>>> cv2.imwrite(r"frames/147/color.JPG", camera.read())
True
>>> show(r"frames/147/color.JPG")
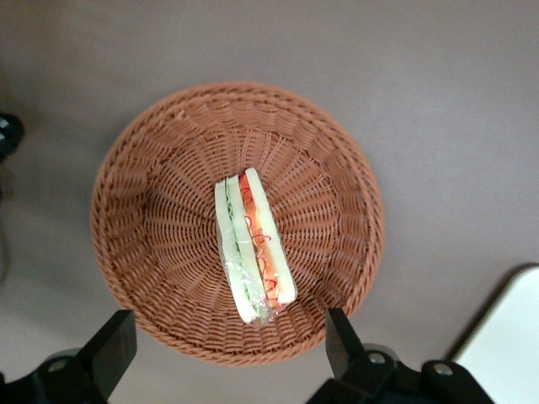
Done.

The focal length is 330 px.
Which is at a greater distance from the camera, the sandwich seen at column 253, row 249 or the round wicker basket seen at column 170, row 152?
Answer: round wicker basket
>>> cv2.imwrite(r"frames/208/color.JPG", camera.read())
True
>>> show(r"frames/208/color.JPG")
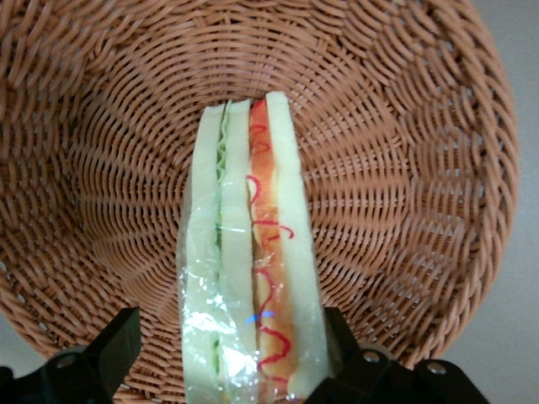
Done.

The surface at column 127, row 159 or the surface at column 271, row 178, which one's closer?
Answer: surface at column 271, row 178
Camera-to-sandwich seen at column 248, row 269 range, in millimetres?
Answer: 126
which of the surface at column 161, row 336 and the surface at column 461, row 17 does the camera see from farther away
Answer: surface at column 161, row 336
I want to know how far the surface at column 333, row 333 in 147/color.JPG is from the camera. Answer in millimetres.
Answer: 136
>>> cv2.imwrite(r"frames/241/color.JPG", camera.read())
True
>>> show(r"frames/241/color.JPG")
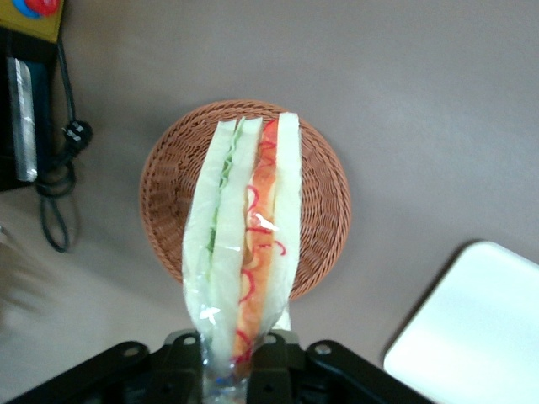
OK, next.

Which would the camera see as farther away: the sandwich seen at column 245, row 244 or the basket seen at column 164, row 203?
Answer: basket
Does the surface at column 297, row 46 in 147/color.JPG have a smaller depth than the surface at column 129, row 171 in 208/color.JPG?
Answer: no
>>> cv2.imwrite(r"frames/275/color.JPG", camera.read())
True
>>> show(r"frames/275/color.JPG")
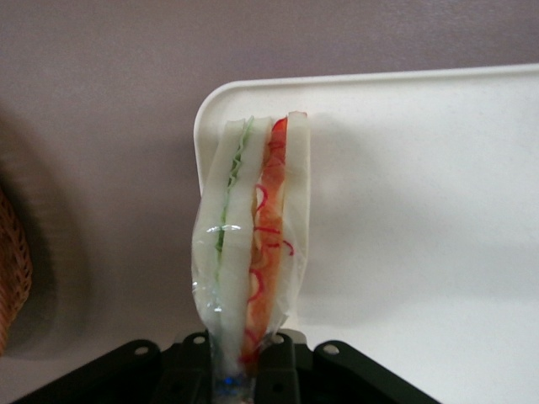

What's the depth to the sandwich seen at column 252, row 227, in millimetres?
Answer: 124
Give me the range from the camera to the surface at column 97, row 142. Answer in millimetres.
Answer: 244
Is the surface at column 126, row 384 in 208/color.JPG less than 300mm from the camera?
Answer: yes
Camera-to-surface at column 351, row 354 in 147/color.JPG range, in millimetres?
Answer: 114
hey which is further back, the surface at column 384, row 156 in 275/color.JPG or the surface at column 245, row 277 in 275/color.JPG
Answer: surface at column 384, row 156 in 275/color.JPG
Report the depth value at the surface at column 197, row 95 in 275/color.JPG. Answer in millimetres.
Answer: 213
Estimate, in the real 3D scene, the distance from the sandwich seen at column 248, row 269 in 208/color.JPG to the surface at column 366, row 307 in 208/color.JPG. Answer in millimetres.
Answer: 126
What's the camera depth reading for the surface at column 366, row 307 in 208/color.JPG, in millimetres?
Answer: 219
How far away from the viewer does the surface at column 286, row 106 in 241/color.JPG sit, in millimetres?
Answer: 456
